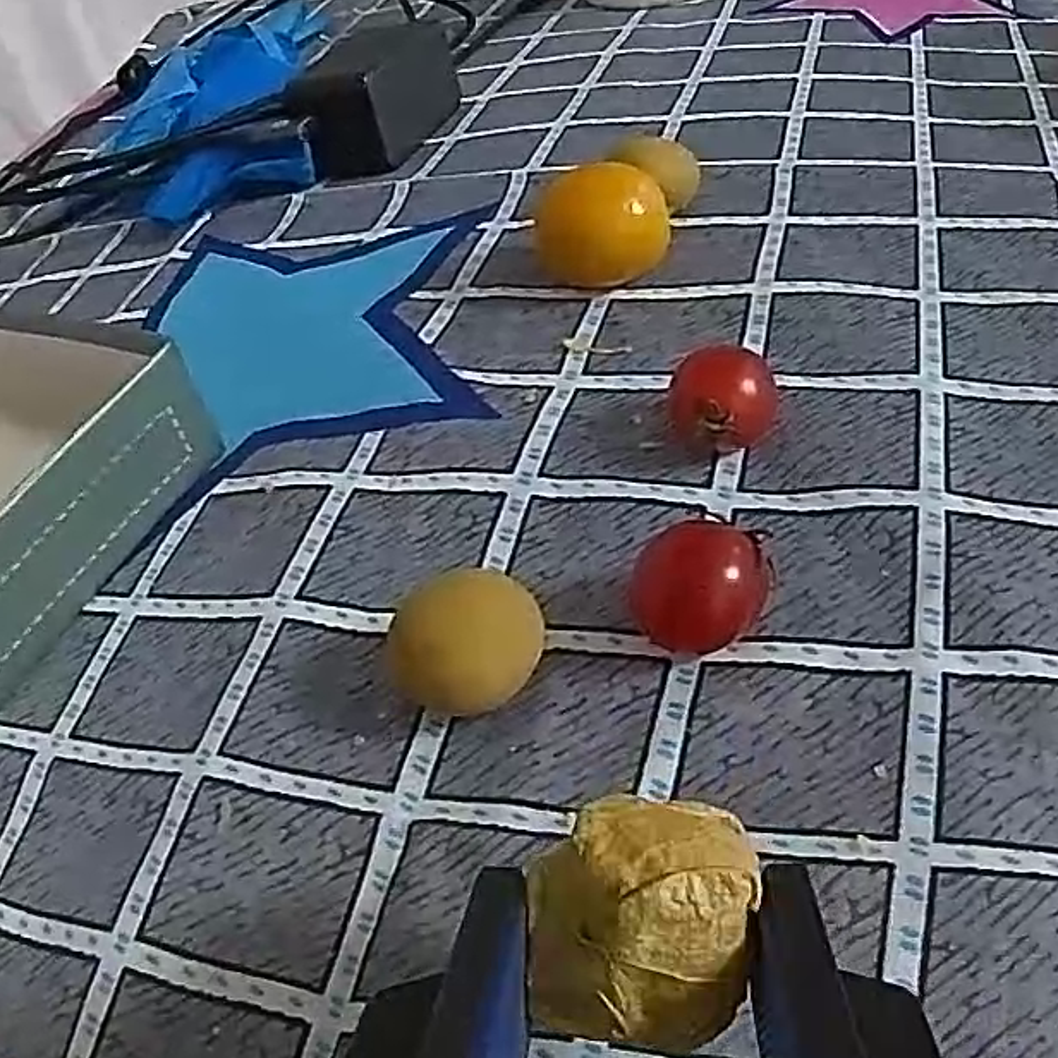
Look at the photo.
Which is nearer to us in this shot, the yellow fruit at <598, 213> or the tomato at <703, 577>?
Answer: tomato
Find the true width of the yellow fruit at <598, 213>. (in cm)
Answer: 3.5
What's the actual width across the tomato at <703, 577>? (in cm)
Answer: 2.2
What's the distance to the blue star at <292, 346> from the camera position? (in cm)
Answer: 27.6
